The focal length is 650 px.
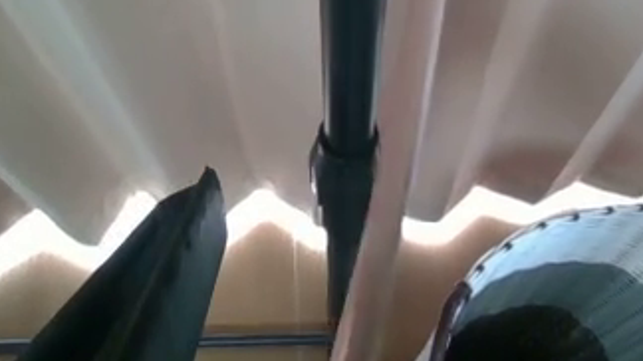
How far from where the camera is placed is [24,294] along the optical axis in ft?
3.431

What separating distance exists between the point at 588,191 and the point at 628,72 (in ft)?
1.053

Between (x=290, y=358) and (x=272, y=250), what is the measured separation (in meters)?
0.174

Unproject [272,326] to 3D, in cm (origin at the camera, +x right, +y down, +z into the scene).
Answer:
(-7.5, 23.1, 102.8)

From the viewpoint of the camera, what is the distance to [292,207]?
107.0 centimetres

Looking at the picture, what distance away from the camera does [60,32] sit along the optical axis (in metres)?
0.613

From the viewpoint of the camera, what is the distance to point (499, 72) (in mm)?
788

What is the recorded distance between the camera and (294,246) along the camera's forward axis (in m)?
1.068

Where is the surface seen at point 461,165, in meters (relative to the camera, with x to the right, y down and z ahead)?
(0.218, -0.023, 0.998)

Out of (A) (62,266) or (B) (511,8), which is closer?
(B) (511,8)

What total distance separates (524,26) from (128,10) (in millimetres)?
402

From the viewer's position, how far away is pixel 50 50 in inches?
25.21

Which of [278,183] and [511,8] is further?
[278,183]

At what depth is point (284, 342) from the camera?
3.337 ft

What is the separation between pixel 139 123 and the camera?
78.0cm

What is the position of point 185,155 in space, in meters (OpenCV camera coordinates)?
(-0.172, -0.030, 0.870)

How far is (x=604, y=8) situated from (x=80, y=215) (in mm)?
756

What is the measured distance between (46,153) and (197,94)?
0.676 ft

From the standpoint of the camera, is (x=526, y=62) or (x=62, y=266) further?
(x=62, y=266)

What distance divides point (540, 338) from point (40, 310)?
758mm

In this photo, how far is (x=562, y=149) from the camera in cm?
97.9
